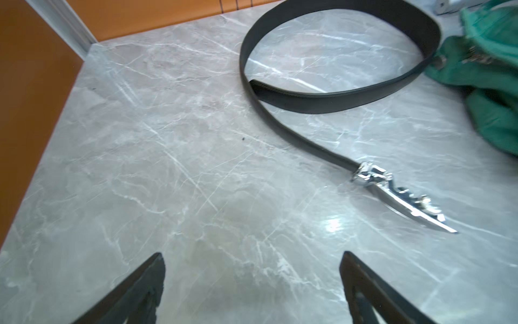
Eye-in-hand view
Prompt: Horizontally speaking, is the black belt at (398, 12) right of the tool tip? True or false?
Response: True

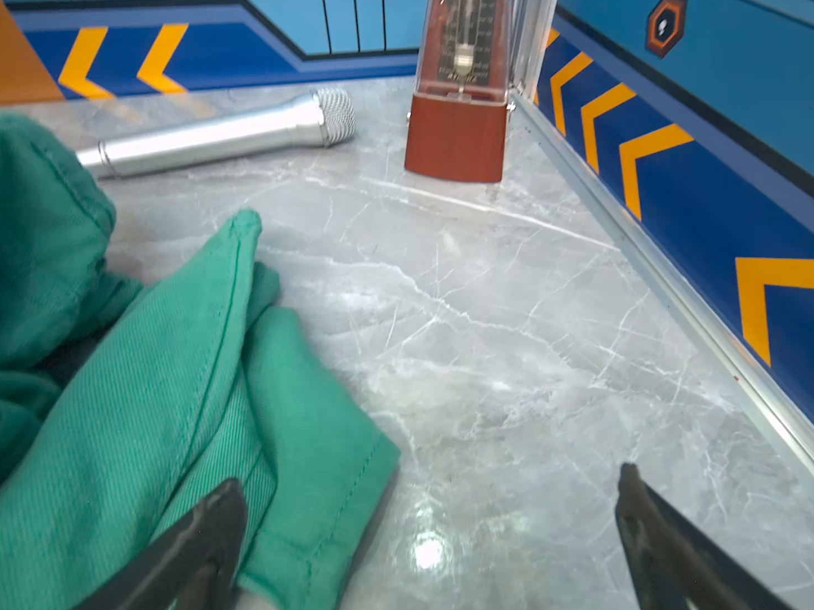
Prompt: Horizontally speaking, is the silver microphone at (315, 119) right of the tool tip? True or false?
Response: False

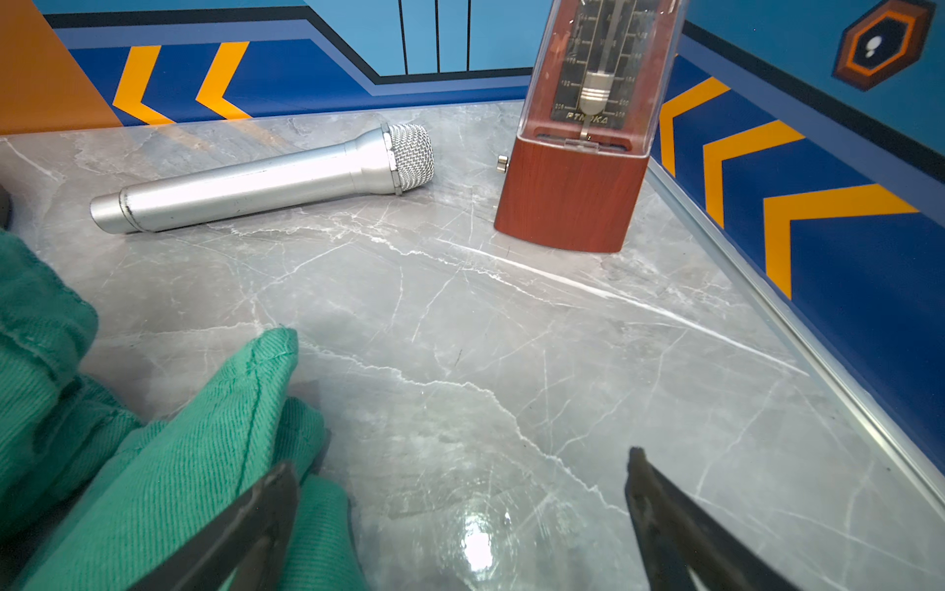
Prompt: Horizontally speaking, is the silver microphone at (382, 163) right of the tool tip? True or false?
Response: False

